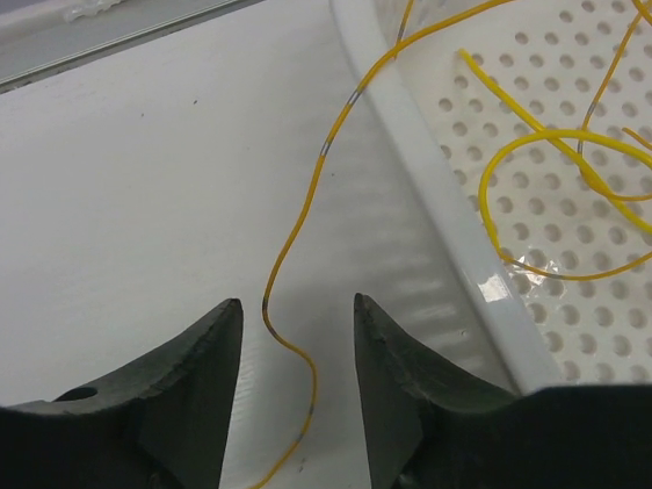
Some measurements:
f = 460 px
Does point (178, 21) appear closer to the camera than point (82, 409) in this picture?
No.
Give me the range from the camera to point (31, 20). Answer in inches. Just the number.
8.6
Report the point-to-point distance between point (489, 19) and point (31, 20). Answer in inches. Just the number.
8.5
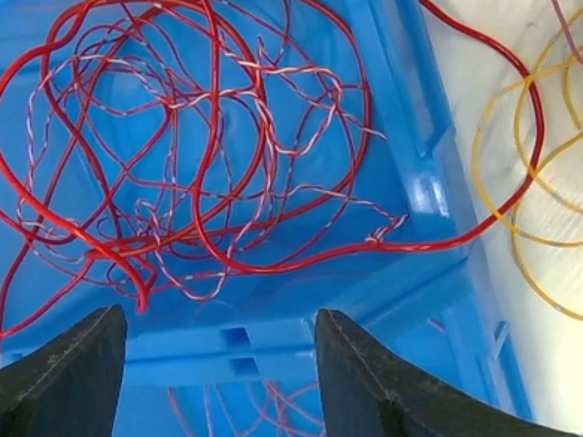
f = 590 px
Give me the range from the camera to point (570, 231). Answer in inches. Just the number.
9.7
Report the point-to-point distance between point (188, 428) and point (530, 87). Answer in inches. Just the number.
11.2
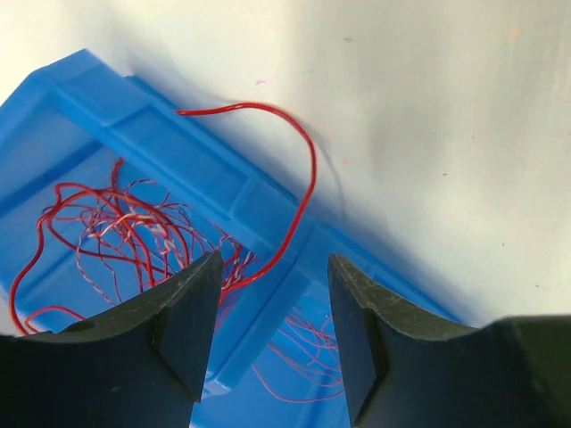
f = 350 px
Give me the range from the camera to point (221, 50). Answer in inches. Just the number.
6.8
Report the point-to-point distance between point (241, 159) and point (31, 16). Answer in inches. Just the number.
6.2
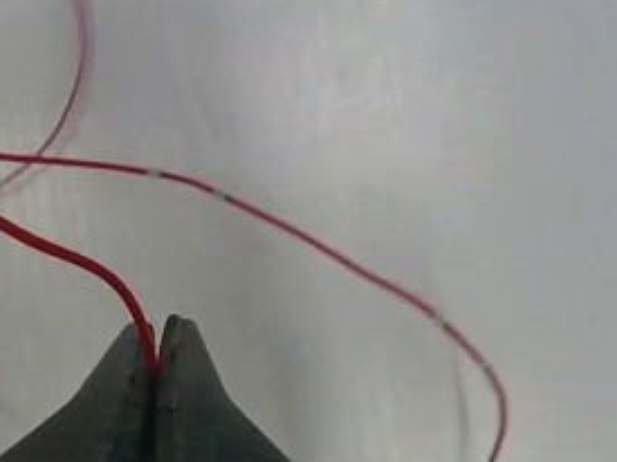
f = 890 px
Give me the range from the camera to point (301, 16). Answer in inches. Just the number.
8.6
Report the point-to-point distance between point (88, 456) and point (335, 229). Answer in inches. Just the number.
5.5
